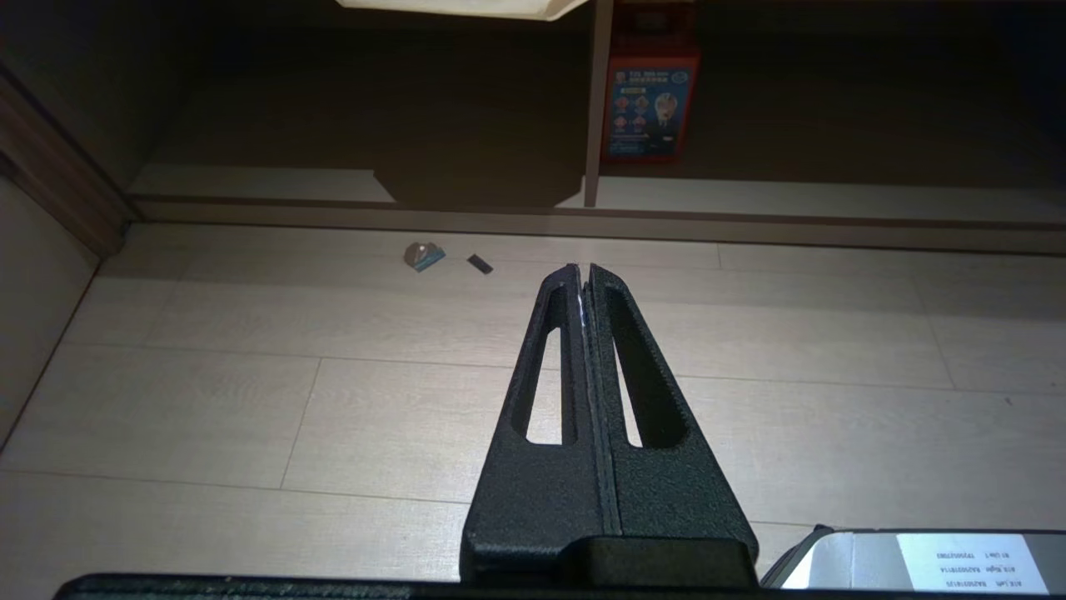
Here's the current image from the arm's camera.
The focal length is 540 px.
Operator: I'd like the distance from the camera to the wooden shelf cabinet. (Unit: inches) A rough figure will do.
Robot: 38
